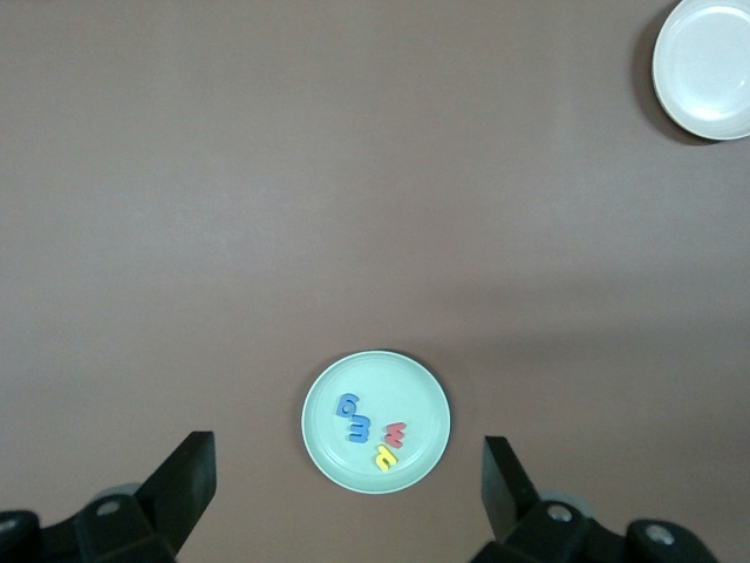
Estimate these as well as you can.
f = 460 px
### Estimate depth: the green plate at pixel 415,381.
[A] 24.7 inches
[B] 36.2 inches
[A] 24.7 inches

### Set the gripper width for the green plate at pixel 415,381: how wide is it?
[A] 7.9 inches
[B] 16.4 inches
[A] 7.9 inches

